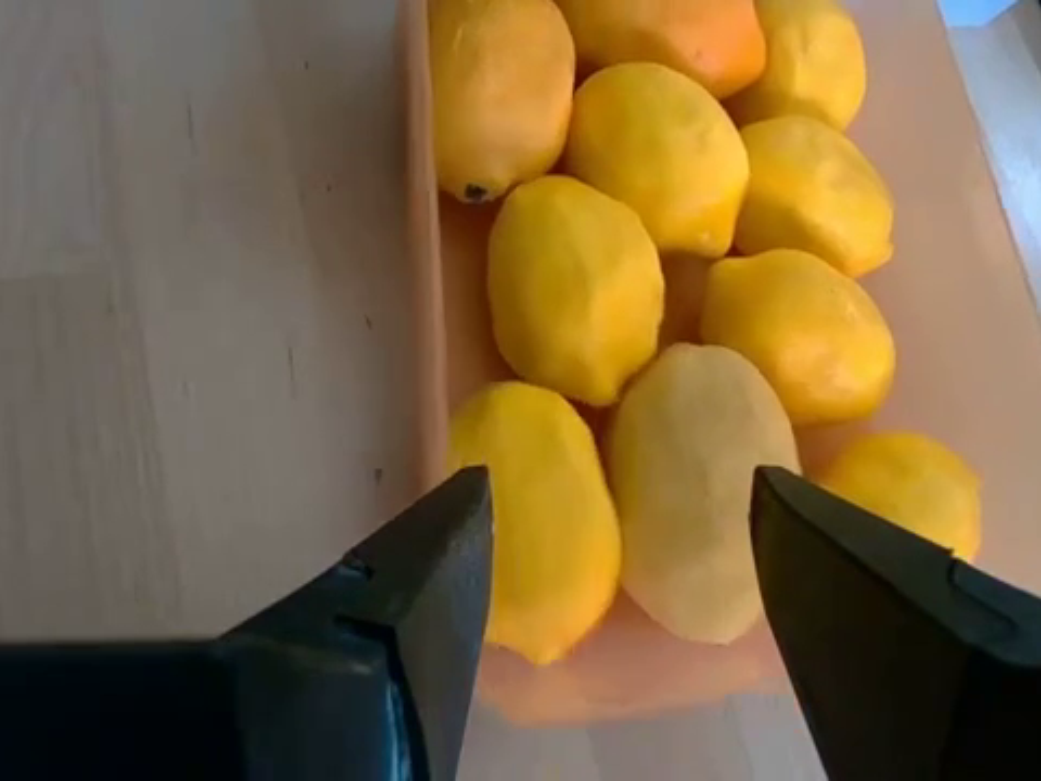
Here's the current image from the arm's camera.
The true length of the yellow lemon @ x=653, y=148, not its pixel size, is 6 cm.
